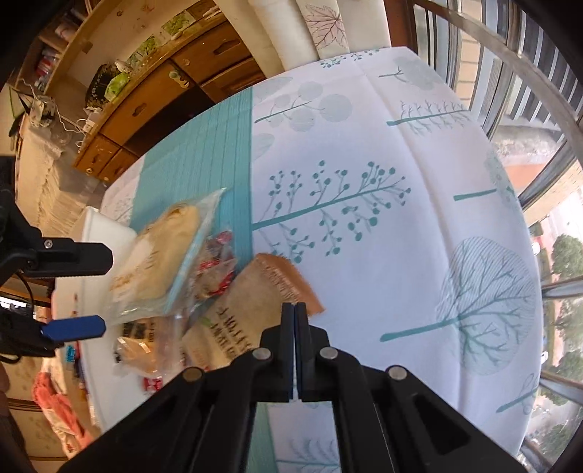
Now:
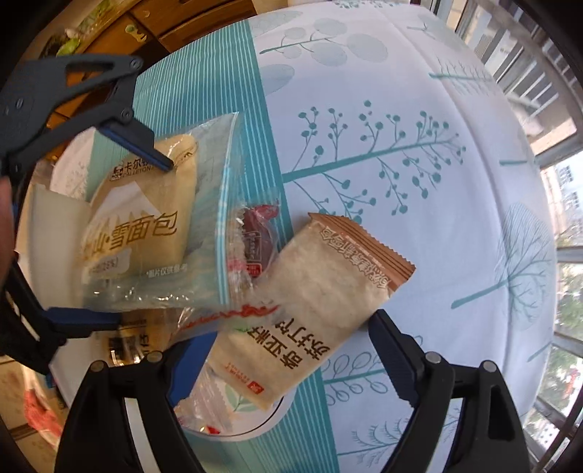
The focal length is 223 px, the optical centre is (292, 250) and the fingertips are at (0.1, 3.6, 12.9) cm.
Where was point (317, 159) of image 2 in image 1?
[276, 213]
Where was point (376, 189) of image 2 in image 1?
[316, 235]
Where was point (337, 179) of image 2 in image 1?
[288, 228]
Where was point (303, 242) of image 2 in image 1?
[249, 272]
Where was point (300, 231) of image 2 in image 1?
[248, 264]
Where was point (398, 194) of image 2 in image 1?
[333, 238]
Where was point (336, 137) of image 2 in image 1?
[293, 194]
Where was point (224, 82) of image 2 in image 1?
[228, 148]
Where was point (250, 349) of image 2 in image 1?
[209, 340]
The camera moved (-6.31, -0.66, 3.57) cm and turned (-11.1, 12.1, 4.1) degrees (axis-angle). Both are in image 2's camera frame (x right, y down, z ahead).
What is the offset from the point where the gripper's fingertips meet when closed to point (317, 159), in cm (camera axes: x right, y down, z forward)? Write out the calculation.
Match in image 1: (276, 213)
Lens distortion: small
Corrected for the turn = (276, 213) rotated by (11.1, -12.1, -4.1) degrees = (220, 167)
Shift in x = 220 - 317 = -97 px
Pixels from centre = 220 - 292 = -72 px
Depth = (focal length × move right - pixels from centre × move ahead) / shift = (223 × (-6.31) - (-72) × 3.57) / (-97) = (-1407.13 - (-257.04)) / (-97) = -1150.09 / (-97) = 11.9 cm
Right of the camera ≈ 1.4 cm
Down from the camera ≈ -5.2 cm
Offset = (right, down, depth) - fingertips = (1.4, -5.2, 11.9) - (0.1, 3.6, 12.9) = (1.3, -8.8, -1.0) cm
Would closing now pinch that exact spot? no
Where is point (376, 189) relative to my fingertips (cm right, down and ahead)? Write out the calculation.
Match in image 1: (316, 235)
Lens distortion: small
Corrected for the turn = (316, 235) rotated by (11.1, -12.1, -4.1) degrees = (266, 190)
Shift in x = 266 - 376 = -110 px
Pixels from centre = 266 - 292 = -26 px
Depth = (focal length × move right - pixels from centre × move ahead) / shift = (223 × (-6.31) - (-26) × 3.57) / (-110) = (-1407.13 - (-92.82)) / (-110) = -1314.31 / (-110) = 11.9 cm
Right of the camera ≈ 4.9 cm
Down from the camera ≈ -3.5 cm
Offset = (right, down, depth) - fingertips = (4.9, -3.5, 11.9) - (0.1, 3.6, 12.9) = (4.8, -7.1, -1.0) cm
Would closing now pinch that exact spot? no
